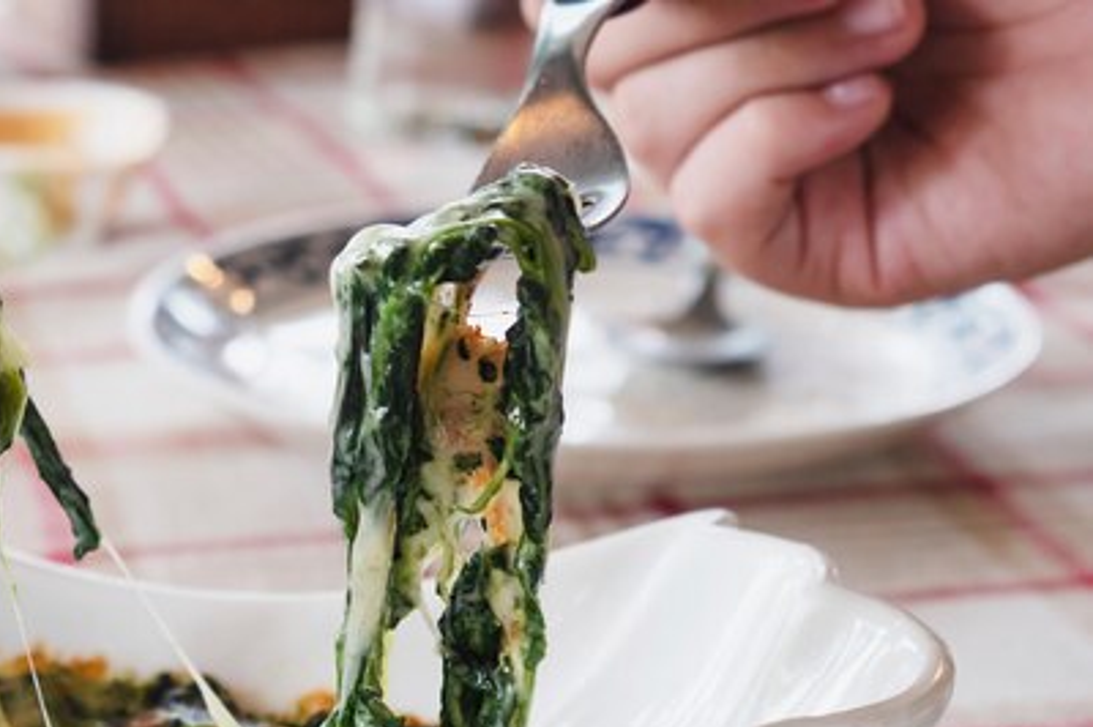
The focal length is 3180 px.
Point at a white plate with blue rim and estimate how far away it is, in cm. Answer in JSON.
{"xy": [607, 389], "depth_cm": 69.8}
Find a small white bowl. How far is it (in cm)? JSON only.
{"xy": [34, 151], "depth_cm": 84.2}
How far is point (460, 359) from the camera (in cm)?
45.4
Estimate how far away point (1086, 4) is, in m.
0.61
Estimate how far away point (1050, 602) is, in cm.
62.4
